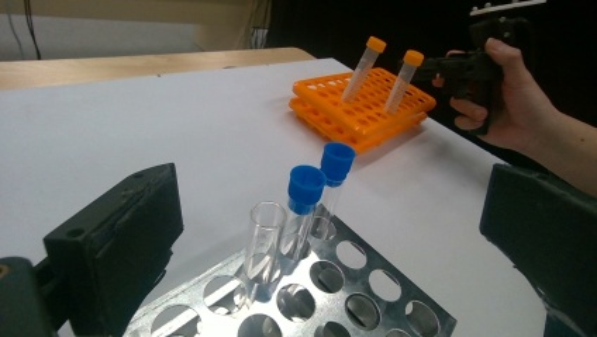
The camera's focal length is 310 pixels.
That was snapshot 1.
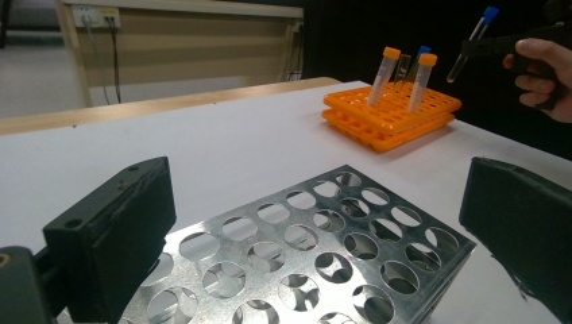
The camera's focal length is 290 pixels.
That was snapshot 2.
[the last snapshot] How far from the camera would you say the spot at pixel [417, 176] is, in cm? Approximately 37.5 centimeters.
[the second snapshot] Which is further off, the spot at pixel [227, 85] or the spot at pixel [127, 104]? The spot at pixel [227, 85].
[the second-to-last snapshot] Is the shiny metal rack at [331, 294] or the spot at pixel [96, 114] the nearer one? The shiny metal rack at [331, 294].
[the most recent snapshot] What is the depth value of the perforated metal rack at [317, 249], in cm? Approximately 15.3 centimeters.
